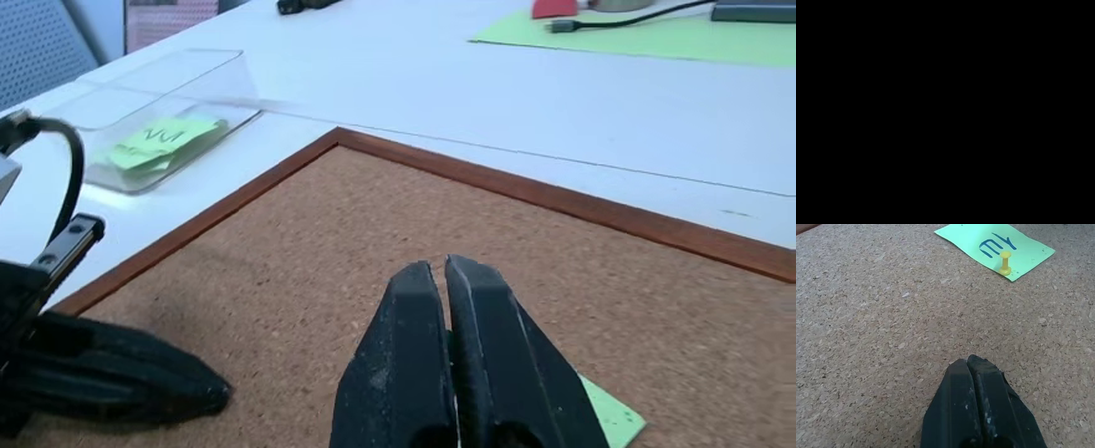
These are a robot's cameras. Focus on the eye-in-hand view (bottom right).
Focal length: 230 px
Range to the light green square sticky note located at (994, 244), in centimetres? 16.7 cm.
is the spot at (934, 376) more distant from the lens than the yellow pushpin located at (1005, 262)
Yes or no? no
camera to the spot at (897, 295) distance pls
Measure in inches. Somewhere near 5.3 in.
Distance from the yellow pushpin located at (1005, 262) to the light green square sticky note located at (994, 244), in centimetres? 3.1 cm or so.
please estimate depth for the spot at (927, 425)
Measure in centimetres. 6.7 cm or so.
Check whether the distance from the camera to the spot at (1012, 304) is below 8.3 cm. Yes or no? no
